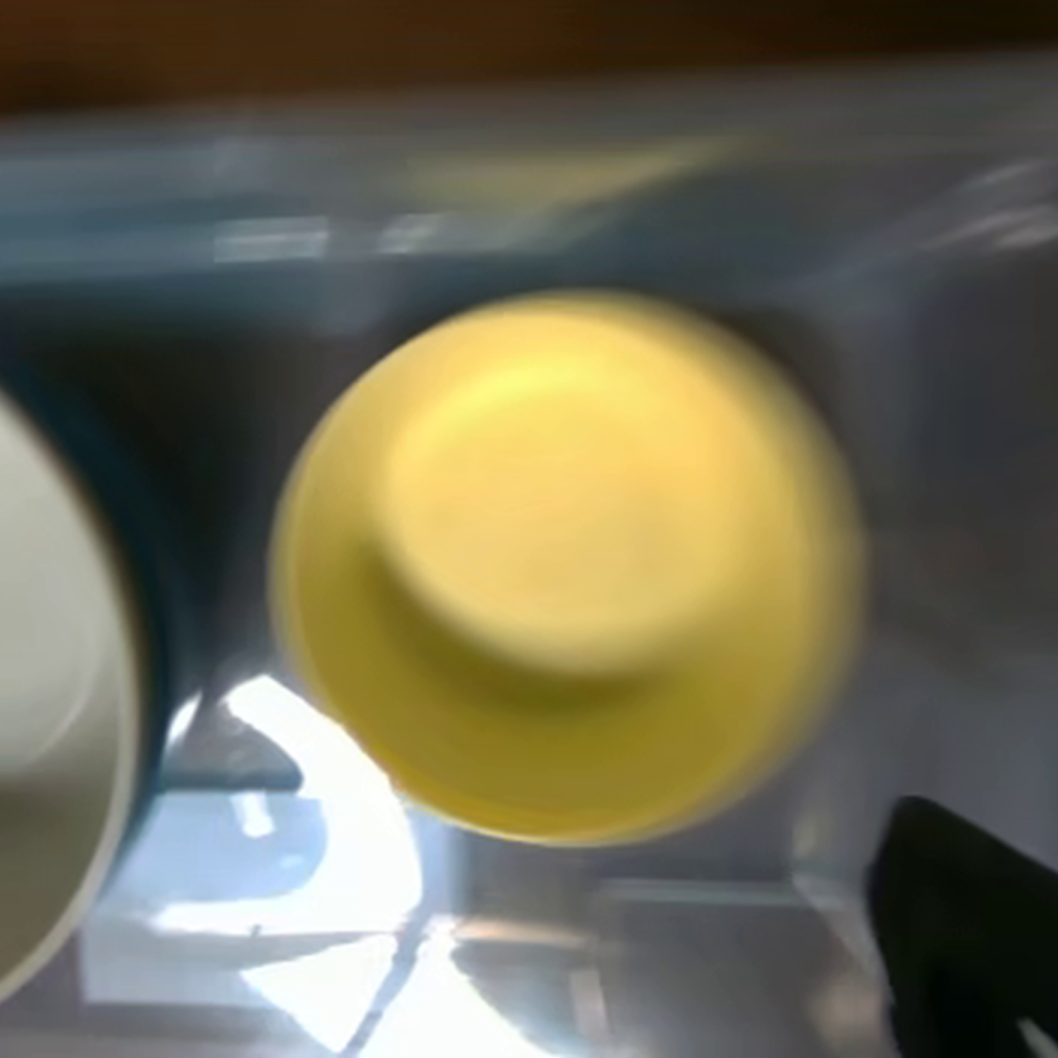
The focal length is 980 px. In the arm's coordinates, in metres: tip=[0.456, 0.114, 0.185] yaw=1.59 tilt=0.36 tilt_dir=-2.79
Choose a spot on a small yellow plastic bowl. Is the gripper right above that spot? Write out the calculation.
Small yellow plastic bowl: pixel (571, 559)
Going straight down, the gripper lands at: (479, 589)
Gap right in the picture ≈ 0.024 m
Gap up in the picture ≈ 0.009 m
Picture right, in the arm's axes = (cos(yaw), sin(yaw)) = (cos(1.59), sin(1.59)) = (-0.019, 1.000)
Picture up, in the arm's axes = (-sin(yaw), cos(yaw)) = (-1.000, -0.019)
Move = gap right * picture right + gap up * picture up = 0.024 * (-0.019, 1.000) + 0.009 * (-1.000, -0.019) = (-0.009, 0.024) m
Target = tip + move = (0.456, 0.114) + (-0.009, 0.024) = (0.447, 0.138) m
Distance to move = sqrt((-0.009)^2 + 0.024^2) = 0.026 m
Lined up (within 0.02 m)? 0.026 >= 0.02, so no
